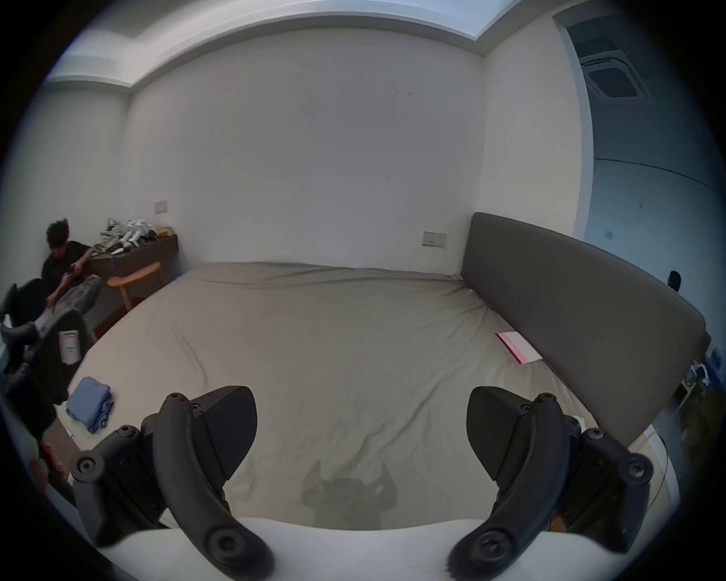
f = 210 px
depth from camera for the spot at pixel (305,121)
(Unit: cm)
Roughly 105.6 cm from the viewpoint.

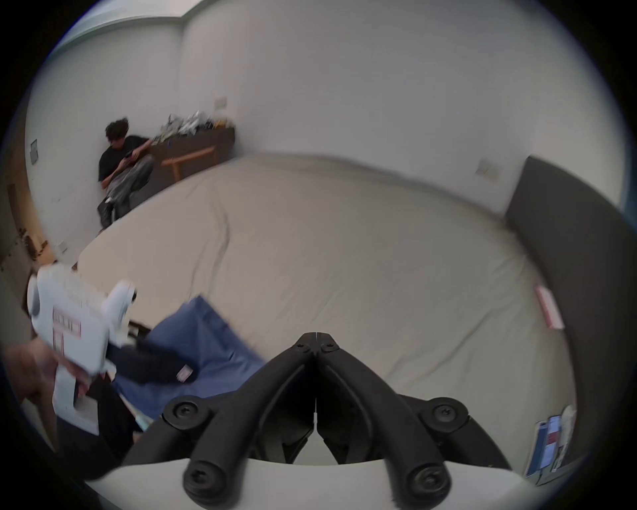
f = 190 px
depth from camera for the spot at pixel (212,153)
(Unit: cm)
Roughly 117.4 cm from the viewpoint.

